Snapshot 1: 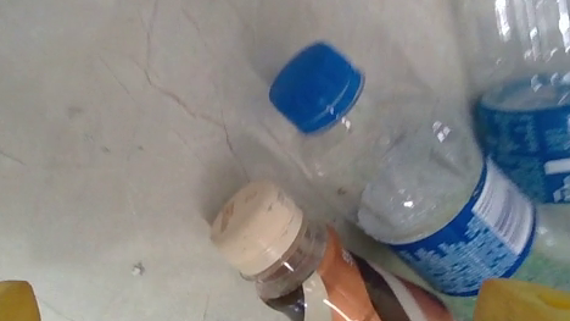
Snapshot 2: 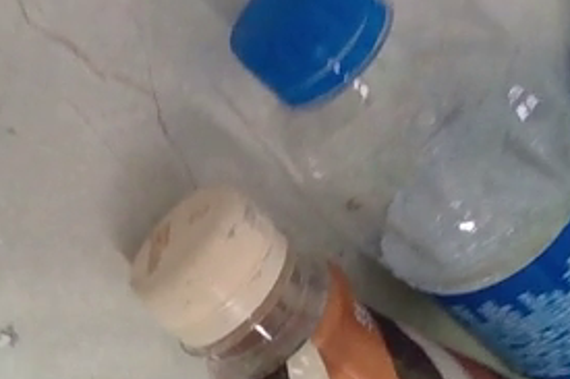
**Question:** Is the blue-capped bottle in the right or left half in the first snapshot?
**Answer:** right

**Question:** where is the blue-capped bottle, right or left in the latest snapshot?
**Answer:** right

